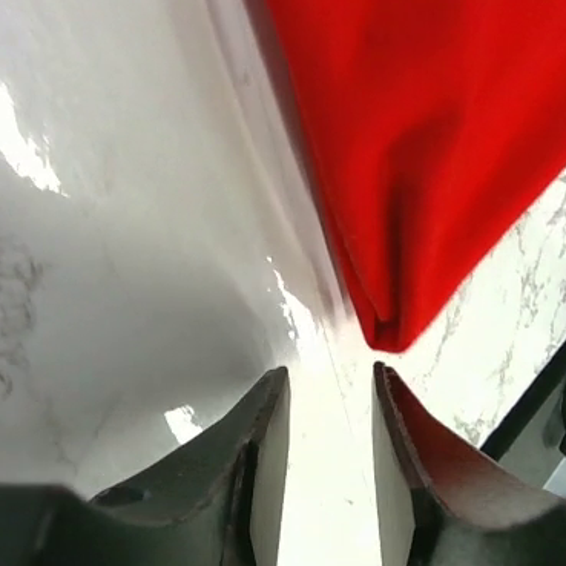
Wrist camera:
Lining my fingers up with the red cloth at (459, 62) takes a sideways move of 1.3 inches right.
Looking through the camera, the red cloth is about 5.9 inches away.
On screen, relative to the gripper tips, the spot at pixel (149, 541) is lower.
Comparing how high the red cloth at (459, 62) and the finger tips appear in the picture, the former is higher.
